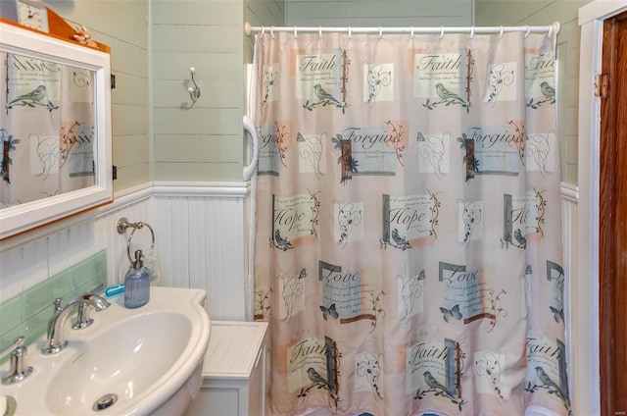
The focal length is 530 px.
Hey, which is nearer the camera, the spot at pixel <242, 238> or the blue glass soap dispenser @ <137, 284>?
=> The closer one is the blue glass soap dispenser @ <137, 284>.
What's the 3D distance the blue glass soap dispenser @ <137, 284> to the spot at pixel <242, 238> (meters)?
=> It's about 0.5 m.
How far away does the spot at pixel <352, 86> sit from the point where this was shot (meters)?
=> It's 2.2 m away.
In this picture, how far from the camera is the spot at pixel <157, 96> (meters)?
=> The spot at pixel <157, 96> sits about 2.1 m away.
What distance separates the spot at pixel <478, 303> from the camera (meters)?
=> About 2.3 m.
